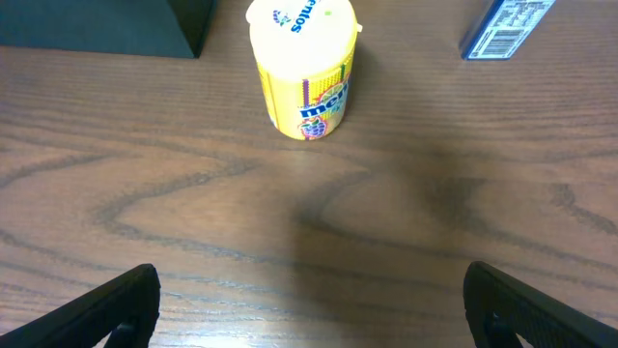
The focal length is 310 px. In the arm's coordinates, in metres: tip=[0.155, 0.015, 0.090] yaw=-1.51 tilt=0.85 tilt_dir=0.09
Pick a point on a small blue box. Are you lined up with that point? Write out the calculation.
Small blue box: pixel (494, 39)
Spot straight below the gripper: (311, 300)
Gap right in the image ~ 0.137 m
Gap up in the image ~ 0.179 m
Image right, in the arm's axes = (cos(yaw), sin(yaw)) = (cos(-1.51), sin(-1.51)) = (0.061, -0.998)
Image up, in the arm's axes = (-sin(yaw), cos(yaw)) = (0.998, 0.061)
Move = gap right * image right + gap up * image up = 0.137 * (0.061, -0.998) + 0.179 * (0.998, 0.061) = (0.187, -0.126) m
Target = tip + move = (0.155, 0.015) + (0.187, -0.126) = (0.342, -0.111) m
Length of the move = sqrt(0.187**2 + (-0.126)**2) = 0.225 m
Lined up (within 0.02 m)? 0.225 >= 0.02, so no
